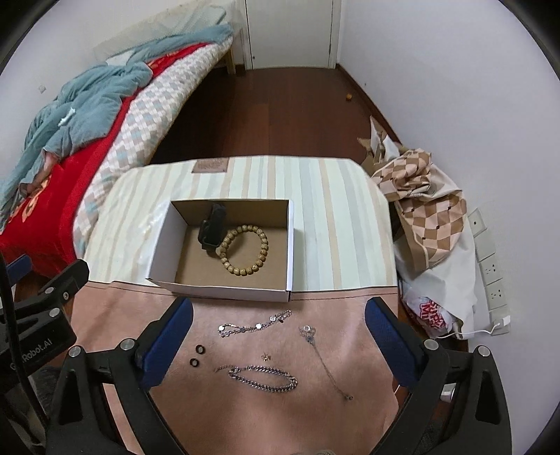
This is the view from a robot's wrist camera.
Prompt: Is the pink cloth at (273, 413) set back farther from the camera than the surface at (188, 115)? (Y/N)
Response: N

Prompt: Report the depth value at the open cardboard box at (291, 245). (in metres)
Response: 0.249 metres

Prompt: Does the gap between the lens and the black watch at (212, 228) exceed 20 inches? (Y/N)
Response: N

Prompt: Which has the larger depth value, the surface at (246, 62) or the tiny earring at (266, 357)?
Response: the surface at (246, 62)

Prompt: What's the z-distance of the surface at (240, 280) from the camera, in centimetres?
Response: 30.0 centimetres

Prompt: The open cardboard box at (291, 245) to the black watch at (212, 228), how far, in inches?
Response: 4.2 inches

